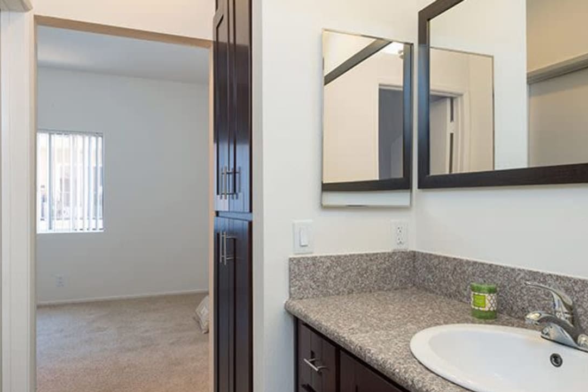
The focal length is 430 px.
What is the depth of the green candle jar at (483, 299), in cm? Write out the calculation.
Opposite edges: (483, 283), (483, 319)
True size ≈ 10.3 cm
Size in pixels = 319 - 283 = 36 px
Distance = focal length · true size / size in pixels = 430 · 10.3 / 36 = 123.0 cm
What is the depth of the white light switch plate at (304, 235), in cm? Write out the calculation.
Opposite edges: (303, 220), (303, 254)
True size ≈ 11.7 cm
Size in pixels = 254 - 220 = 34 px
Distance = focal length · true size / size in pixels = 430 · 11.7 / 34 = 148.0 cm
